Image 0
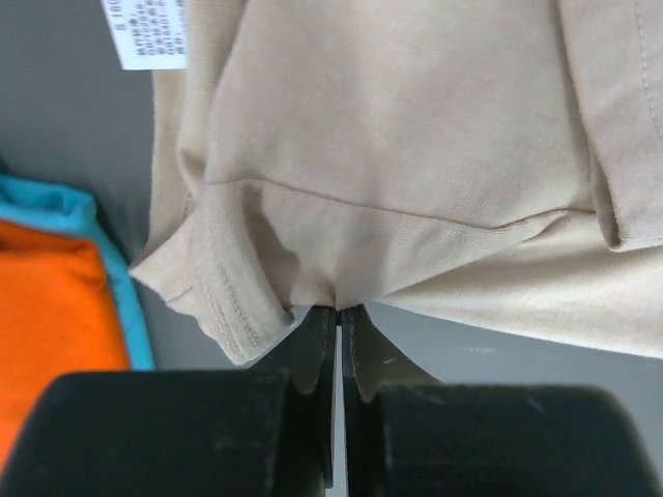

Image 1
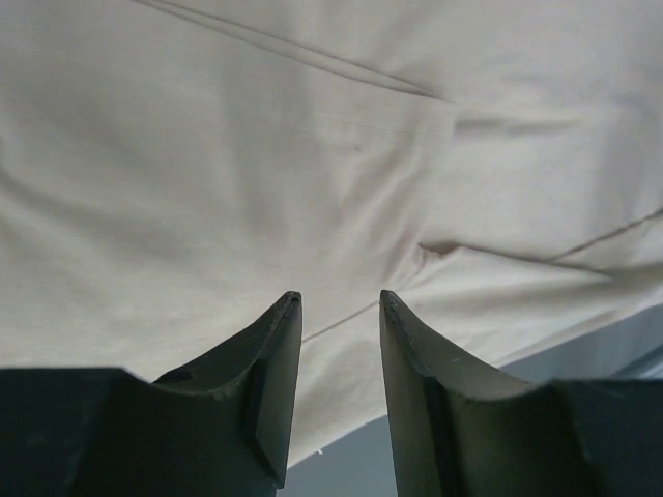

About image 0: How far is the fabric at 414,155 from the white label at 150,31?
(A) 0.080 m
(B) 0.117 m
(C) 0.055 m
A
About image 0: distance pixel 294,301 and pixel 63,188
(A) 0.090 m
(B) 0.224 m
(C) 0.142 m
A
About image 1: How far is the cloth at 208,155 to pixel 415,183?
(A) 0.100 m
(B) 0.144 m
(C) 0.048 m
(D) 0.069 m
A
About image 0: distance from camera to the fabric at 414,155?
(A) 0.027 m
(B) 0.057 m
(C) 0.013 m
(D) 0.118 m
D
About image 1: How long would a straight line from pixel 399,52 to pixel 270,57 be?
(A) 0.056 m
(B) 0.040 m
A
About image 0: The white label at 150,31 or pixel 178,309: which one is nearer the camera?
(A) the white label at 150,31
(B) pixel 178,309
A
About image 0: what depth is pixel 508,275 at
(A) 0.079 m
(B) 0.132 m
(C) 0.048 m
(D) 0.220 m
B
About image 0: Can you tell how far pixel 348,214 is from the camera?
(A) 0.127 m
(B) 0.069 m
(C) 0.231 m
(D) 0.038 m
A
